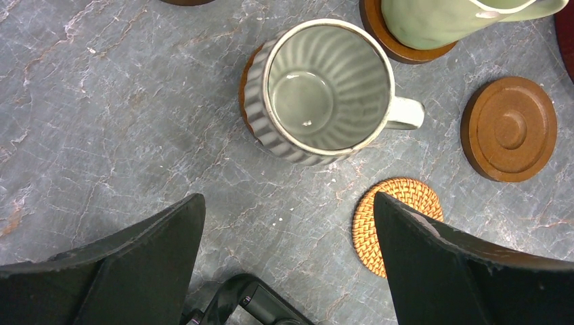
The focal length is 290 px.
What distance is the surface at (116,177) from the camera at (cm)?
23.9 centimetres
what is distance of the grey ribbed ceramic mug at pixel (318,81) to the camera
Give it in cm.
25.5 centimetres
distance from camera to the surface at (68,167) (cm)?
23.2 centimetres
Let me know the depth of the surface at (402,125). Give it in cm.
21.5 centimetres
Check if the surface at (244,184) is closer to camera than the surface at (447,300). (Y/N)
N
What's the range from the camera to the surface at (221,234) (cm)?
25.7 centimetres
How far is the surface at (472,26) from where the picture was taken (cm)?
20.9 centimetres
